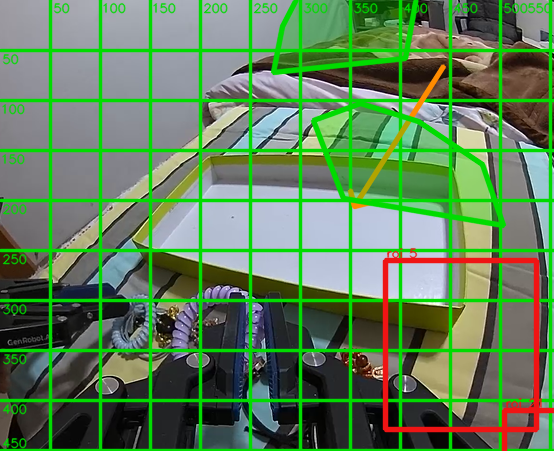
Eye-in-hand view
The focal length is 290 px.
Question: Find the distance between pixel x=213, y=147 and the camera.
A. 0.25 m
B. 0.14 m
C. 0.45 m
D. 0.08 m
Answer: C

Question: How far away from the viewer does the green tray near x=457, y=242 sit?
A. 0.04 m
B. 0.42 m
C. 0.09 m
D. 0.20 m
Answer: D

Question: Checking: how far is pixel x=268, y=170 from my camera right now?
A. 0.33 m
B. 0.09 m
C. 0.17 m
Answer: A

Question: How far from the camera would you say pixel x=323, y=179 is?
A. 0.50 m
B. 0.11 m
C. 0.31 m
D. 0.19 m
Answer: C

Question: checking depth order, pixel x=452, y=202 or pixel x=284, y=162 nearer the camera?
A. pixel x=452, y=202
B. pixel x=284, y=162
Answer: A

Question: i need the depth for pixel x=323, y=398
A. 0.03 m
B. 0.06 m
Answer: B

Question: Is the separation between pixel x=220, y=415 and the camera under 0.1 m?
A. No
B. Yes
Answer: B

